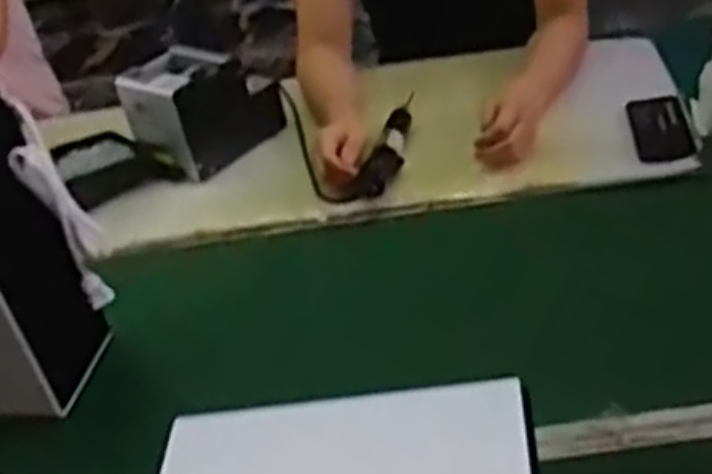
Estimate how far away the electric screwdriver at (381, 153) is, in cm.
139.0
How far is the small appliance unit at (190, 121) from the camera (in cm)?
144.8
